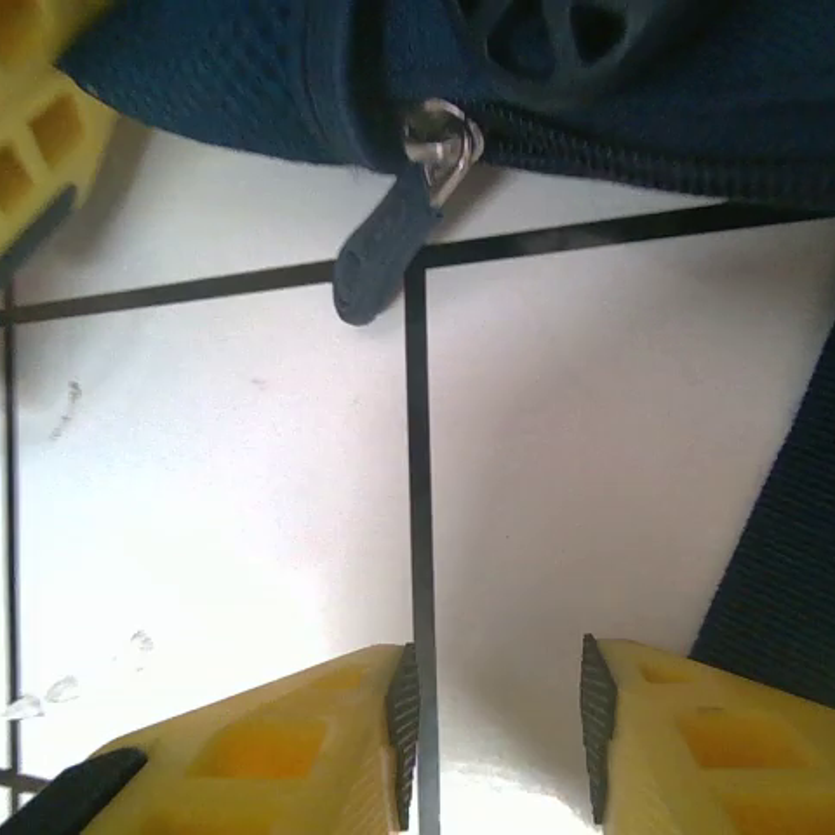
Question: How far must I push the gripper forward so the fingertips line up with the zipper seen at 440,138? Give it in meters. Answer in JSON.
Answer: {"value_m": 0.031}

